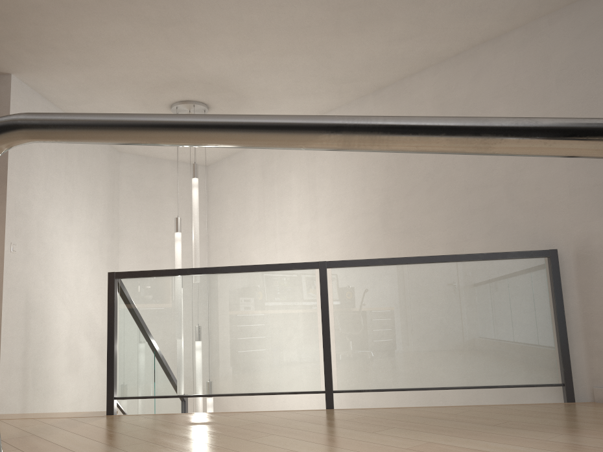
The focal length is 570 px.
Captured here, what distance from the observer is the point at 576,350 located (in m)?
3.85

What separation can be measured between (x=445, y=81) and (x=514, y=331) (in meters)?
2.15

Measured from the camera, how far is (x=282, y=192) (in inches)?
252

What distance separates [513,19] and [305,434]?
3.25 meters

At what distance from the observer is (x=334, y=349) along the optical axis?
18.3 feet

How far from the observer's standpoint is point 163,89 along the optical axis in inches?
203

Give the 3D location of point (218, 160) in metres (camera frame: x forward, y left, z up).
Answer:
(7.47, 1.08, 0.85)

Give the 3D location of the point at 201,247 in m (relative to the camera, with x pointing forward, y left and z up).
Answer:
(7.44, 1.30, -0.27)

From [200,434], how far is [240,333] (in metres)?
0.96

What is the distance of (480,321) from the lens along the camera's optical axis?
12.8 ft

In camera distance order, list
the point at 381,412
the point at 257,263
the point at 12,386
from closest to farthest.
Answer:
the point at 381,412 < the point at 12,386 < the point at 257,263

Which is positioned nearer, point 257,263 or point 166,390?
point 166,390

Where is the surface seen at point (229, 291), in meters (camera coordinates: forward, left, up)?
(4.08, 0.51, -0.46)

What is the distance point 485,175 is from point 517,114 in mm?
501

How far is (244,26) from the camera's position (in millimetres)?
4130

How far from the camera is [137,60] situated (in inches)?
180

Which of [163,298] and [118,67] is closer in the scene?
[163,298]

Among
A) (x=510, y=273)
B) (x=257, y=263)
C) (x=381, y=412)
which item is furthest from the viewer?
(x=257, y=263)

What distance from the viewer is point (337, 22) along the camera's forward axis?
163 inches

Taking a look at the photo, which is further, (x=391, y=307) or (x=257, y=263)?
(x=257, y=263)

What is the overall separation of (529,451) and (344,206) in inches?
134

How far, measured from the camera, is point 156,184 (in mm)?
7161

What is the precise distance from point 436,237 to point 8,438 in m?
3.37
